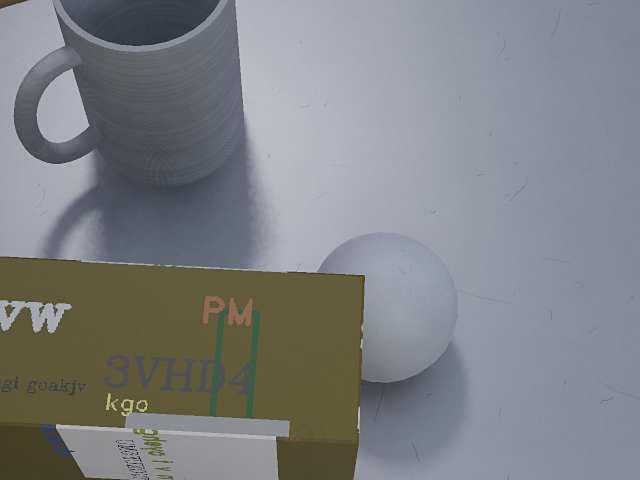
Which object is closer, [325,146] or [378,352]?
[378,352]

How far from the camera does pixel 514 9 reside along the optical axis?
64.5 cm

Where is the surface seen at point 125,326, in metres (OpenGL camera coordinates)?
(-0.056, -0.025, -0.341)

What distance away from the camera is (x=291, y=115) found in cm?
61.3

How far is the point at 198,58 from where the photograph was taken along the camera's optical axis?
0.51m

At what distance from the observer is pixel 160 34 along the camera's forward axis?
605mm

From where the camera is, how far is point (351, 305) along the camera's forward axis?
345 millimetres

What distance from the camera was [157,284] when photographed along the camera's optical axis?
1.139 ft

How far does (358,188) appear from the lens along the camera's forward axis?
0.59 m

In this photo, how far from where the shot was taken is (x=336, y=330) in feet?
1.12

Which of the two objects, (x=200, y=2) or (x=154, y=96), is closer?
(x=154, y=96)

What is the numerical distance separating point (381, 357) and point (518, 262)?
0.359ft

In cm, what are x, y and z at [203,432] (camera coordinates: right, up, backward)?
(-3.2, -5.3, -32.8)

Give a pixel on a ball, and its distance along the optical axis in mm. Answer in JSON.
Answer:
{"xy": [398, 303], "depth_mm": 496}

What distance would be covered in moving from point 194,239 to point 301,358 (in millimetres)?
251

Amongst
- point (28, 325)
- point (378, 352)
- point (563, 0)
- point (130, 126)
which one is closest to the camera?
point (28, 325)

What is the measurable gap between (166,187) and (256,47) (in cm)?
9.5

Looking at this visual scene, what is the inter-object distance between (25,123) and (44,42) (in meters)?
0.12
